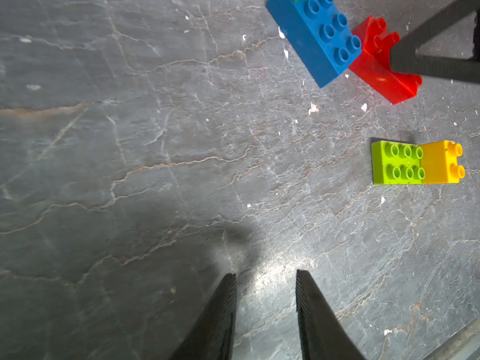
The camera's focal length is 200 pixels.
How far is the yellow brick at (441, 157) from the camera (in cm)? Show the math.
Actual size ≈ 3.1 cm
Edge pixels: (440, 141), (444, 183)
Apparent size = √((444 − 440)² + (183 − 141)²) = 42 px
Depth = focal length × actual size ÷ apparent size = 200 × 3.1 ÷ 42 = 14.8 cm
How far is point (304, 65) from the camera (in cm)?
14.5
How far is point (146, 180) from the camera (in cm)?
9.7
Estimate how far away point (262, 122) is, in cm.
12.6
